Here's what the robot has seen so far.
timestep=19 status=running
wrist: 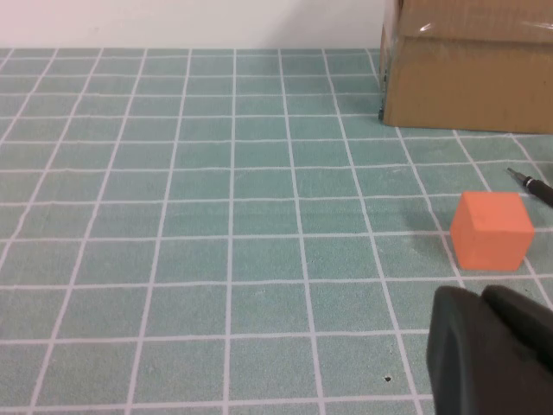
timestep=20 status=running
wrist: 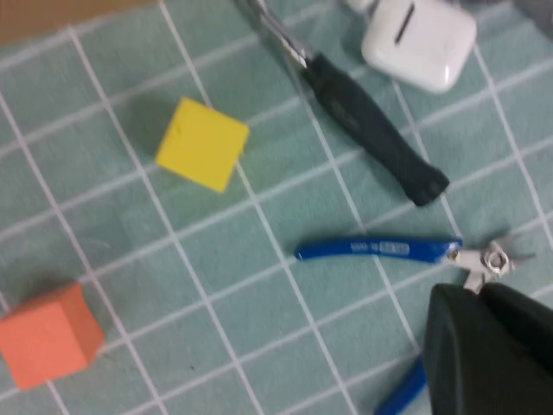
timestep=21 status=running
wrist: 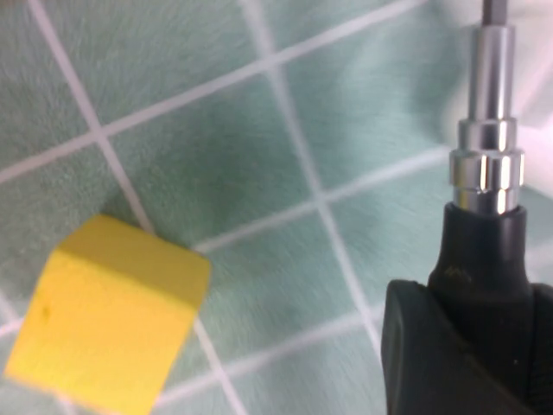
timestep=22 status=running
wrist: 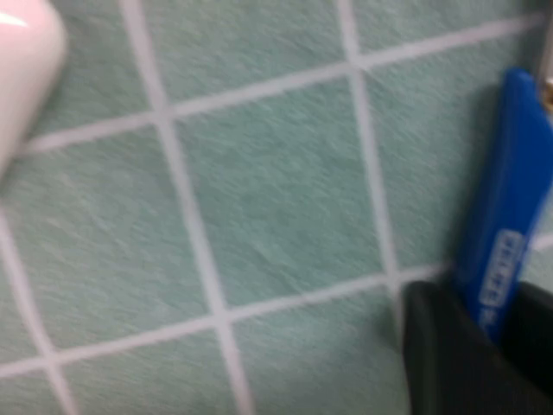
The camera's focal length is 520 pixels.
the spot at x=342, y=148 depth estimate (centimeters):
10.9
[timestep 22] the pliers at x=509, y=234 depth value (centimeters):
9.9
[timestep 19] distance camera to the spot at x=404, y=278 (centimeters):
33.5
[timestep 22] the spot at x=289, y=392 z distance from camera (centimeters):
12.4
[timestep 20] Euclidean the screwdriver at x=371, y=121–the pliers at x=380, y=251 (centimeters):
6.9
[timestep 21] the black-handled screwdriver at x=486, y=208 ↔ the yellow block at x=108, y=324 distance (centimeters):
8.4
